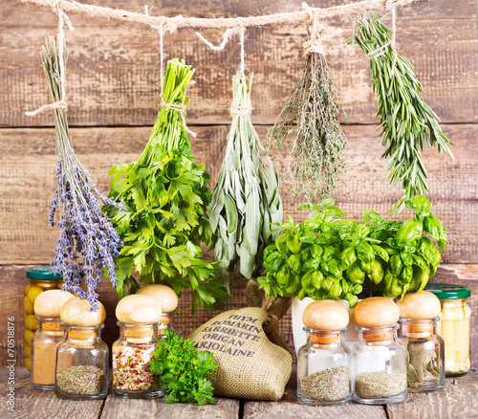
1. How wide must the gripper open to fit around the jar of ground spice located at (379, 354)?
About 49 millimetres across.
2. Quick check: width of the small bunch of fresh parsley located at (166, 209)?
It measures about 102 millimetres.
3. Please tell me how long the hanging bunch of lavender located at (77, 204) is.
I'd guess 264 millimetres.
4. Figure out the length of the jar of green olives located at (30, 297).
I'd put the jar of green olives located at (30, 297) at 107 millimetres.
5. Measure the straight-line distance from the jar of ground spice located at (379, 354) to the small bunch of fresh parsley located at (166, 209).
roughly 254 millimetres
